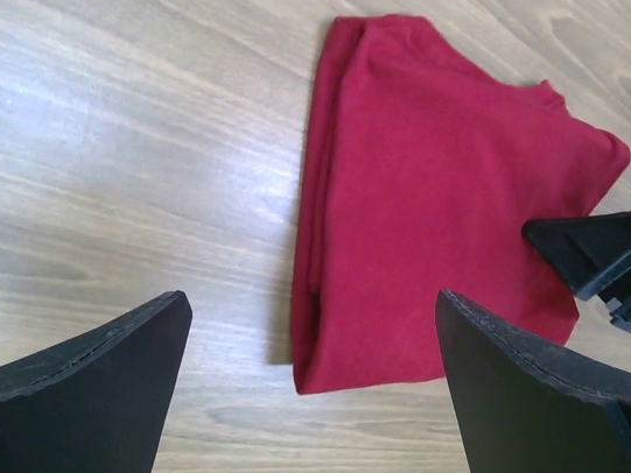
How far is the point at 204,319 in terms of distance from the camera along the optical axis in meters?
0.271

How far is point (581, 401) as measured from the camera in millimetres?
64

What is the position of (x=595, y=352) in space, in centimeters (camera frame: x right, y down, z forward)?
(29.3, 12.2, 46.1)

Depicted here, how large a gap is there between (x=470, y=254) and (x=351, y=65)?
6.30 inches

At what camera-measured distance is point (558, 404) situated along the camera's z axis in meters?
0.071

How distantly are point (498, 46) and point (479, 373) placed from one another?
317 mm

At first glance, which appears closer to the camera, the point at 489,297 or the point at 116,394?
the point at 116,394

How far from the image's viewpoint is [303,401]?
30.8 cm

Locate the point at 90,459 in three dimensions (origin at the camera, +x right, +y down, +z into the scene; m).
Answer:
(-0.045, 0.045, 0.090)

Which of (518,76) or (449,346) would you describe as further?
(518,76)

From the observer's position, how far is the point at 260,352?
0.290 meters

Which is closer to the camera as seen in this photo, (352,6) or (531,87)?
(352,6)

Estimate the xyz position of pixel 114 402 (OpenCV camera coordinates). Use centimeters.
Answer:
(-4.4, 3.7, 10.1)

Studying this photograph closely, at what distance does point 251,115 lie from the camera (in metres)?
0.270

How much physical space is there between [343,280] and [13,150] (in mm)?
188

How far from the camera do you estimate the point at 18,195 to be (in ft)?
0.730

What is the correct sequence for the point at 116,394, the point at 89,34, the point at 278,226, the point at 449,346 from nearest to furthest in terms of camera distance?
the point at 116,394, the point at 449,346, the point at 89,34, the point at 278,226

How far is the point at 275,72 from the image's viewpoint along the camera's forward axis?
0.273 meters

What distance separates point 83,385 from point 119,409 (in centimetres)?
1.8

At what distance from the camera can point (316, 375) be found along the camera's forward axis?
0.286 metres

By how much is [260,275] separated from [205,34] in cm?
14.0

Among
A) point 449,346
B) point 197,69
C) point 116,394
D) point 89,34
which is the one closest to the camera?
point 116,394

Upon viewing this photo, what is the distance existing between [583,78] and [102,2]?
0.384m
